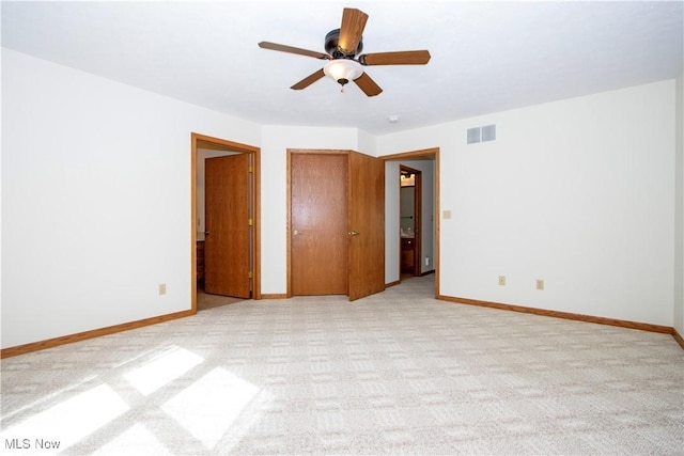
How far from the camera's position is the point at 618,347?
9.33 ft

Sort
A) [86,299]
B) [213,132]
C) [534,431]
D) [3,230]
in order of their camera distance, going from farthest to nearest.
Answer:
[213,132] > [86,299] > [3,230] > [534,431]

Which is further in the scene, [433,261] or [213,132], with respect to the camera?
[433,261]

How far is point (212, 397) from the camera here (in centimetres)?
201

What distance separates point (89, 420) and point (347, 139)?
411 centimetres

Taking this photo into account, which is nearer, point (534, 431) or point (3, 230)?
point (534, 431)

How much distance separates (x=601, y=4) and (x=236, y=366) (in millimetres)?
3455

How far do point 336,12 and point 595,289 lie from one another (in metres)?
3.76

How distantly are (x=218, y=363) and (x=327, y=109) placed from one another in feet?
9.82

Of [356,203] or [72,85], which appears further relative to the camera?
[356,203]

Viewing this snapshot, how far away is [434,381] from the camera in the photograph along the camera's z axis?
2230mm

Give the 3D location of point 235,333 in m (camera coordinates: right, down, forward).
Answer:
(-1.04, 1.03, 3.22)

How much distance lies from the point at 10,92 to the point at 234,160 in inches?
95.9

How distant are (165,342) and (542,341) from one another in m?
3.42

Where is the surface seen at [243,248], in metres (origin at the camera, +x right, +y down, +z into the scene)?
(-1.42, 0.29, 4.72)

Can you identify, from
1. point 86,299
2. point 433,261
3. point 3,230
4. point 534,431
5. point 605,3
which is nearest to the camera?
point 534,431

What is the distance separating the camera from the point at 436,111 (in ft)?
13.6

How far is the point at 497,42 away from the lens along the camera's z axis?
250cm

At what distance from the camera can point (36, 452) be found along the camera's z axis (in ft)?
5.05

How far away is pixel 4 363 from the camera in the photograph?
2.48m

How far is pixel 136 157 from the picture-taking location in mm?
3406

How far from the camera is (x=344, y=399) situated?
2002 millimetres

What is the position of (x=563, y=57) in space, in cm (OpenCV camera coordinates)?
(184, -142, 274)
